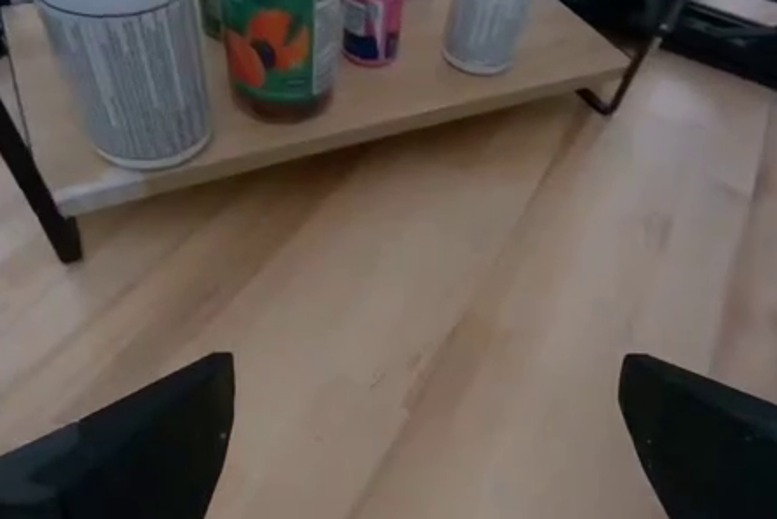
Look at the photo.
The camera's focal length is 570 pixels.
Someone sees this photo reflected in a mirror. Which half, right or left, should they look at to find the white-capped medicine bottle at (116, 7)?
right
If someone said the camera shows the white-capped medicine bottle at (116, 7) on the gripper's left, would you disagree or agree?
agree
